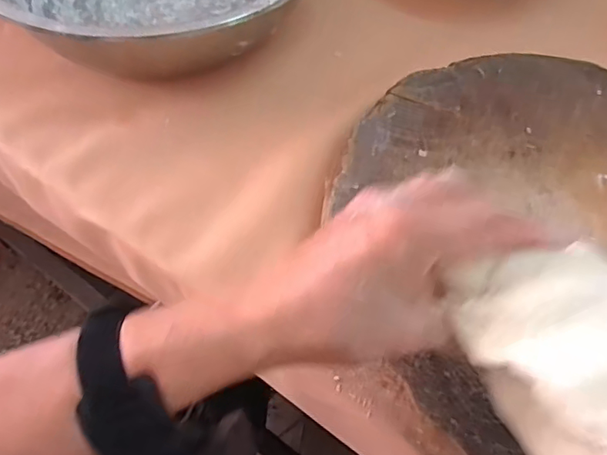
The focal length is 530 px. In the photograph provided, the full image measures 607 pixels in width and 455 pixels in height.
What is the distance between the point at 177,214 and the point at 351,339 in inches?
8.87

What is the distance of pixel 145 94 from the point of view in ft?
1.514

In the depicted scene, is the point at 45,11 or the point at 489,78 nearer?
the point at 489,78

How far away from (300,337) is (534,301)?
96 millimetres

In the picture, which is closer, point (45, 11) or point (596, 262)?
point (596, 262)

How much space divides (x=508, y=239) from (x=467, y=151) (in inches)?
7.53

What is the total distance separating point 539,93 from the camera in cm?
43.7

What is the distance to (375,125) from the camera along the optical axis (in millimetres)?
411

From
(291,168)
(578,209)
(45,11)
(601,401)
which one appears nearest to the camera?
(601,401)

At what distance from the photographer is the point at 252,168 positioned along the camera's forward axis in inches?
16.89

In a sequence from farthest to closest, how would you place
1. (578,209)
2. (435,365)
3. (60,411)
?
(578,209) > (435,365) > (60,411)

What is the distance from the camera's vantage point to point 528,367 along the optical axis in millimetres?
217

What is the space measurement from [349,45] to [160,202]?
0.241 m

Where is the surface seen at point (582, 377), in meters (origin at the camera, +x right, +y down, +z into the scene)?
(0.103, 0.054, 0.207)

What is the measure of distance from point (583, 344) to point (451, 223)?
0.212ft

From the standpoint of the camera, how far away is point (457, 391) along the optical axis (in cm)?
31.6

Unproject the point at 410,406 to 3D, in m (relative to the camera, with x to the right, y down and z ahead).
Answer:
(0.060, 0.100, 0.314)

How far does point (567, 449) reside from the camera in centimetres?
22.3

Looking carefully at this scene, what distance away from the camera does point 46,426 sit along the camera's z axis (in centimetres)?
22.2

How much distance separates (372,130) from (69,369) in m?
0.273

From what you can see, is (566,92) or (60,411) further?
(566,92)

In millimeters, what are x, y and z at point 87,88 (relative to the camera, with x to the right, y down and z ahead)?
(-201, -129, 466)

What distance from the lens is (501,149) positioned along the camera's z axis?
406mm
